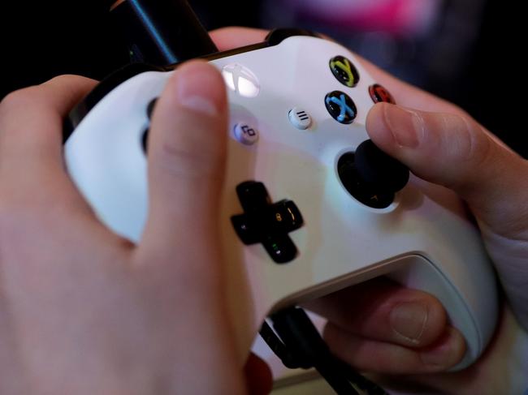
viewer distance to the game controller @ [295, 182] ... 254 mm
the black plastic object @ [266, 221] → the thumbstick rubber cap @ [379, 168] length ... 40 mm
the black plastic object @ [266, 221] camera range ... 244 mm
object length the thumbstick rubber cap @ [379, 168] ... 18 mm
